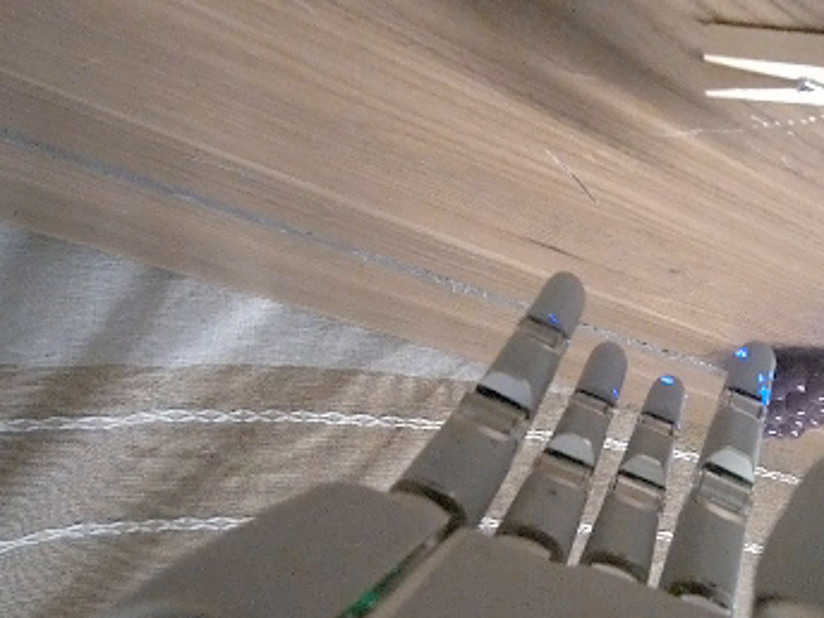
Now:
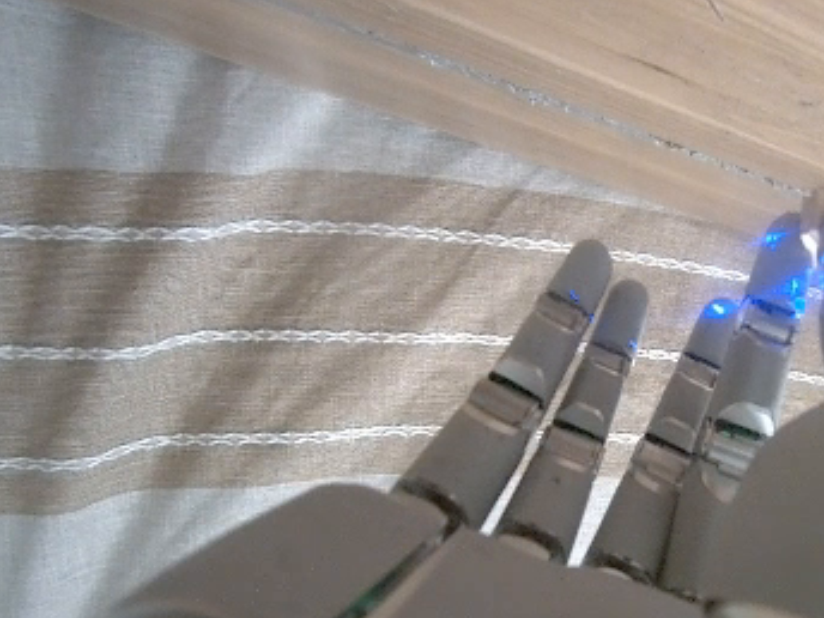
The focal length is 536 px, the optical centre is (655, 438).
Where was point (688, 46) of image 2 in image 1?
[573, 226]
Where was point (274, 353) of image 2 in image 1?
[160, 544]
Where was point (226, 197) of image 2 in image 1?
[142, 388]
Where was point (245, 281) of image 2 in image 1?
[144, 470]
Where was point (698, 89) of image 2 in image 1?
[588, 265]
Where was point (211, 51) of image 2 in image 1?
[158, 263]
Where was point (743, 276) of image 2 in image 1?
hidden
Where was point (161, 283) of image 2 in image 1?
[45, 473]
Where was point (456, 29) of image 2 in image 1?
[384, 225]
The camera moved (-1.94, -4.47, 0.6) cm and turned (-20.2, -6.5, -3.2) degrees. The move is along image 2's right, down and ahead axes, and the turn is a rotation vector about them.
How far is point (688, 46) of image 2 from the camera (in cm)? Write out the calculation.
Same point in image 1: (573, 226)
Lens distortion: small, but non-square pixels can throw off triangulation
Depth ~ 23.0 cm
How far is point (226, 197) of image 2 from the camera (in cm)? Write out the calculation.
Same point in image 1: (142, 388)
Lens distortion: small, but non-square pixels can throw off triangulation
Depth ~ 52.7 cm
